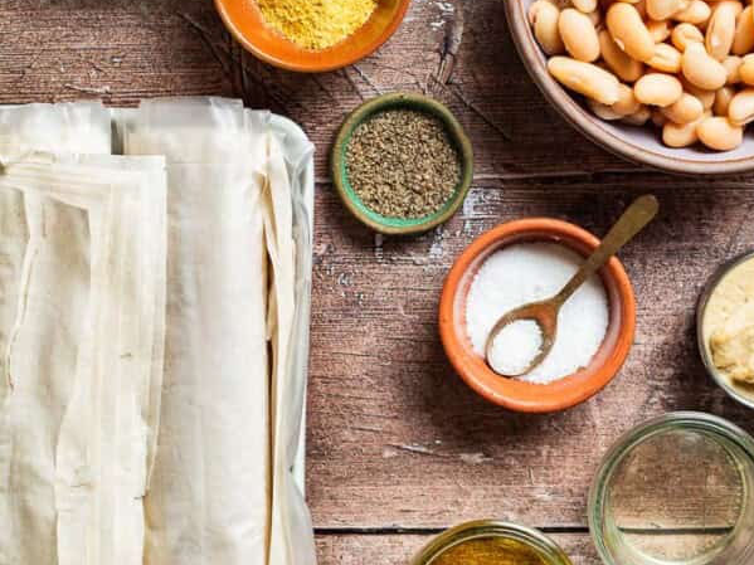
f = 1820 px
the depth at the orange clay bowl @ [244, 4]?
64.7 centimeters
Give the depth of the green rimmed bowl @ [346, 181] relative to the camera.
65.8 centimeters
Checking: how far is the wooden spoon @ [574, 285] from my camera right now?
64.8 centimeters
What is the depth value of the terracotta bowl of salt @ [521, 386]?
65.6 centimeters
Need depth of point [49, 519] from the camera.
58.8 centimeters
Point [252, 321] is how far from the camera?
60.7 centimeters
